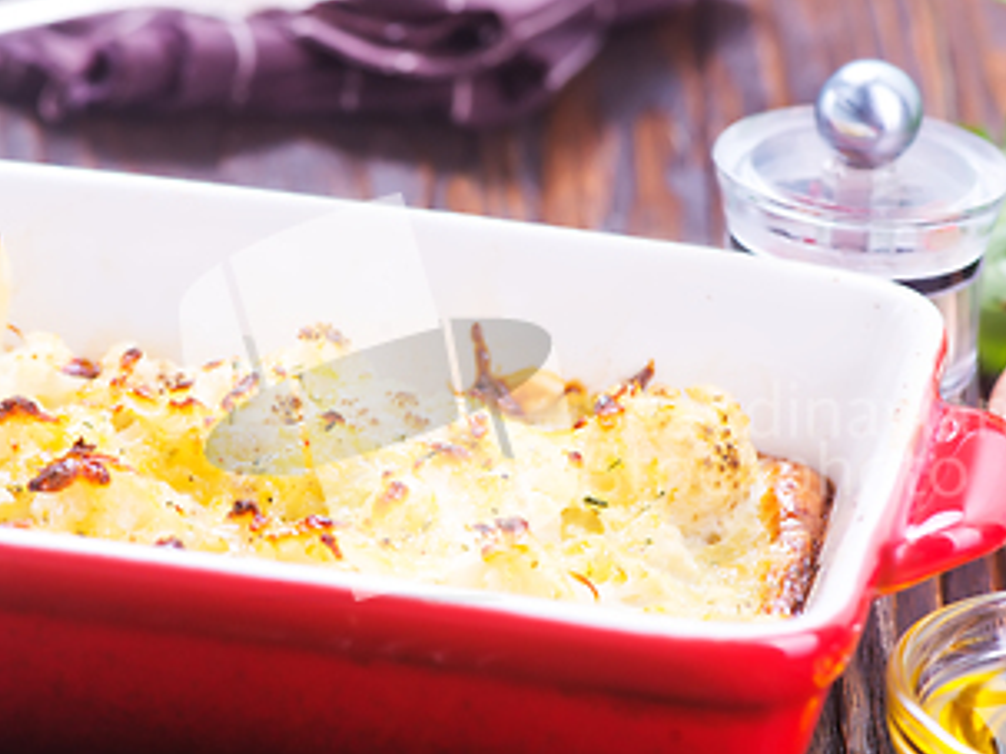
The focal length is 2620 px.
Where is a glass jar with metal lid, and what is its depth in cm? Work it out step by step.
Pixel: (871, 194)
Edges: (748, 117), (981, 264)
Size in pixels = √((981 - 748)² + (264 - 117)²) = 275 px
Actual size ≈ 5.5 cm
Depth = focal length · actual size / size in pixels = 2620 · 5.5 / 275 = 52.4 cm
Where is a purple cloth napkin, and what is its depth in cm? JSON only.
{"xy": [293, 51], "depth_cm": 65.2}
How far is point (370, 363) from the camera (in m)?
0.471
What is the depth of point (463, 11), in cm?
66.0
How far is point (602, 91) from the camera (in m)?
0.677
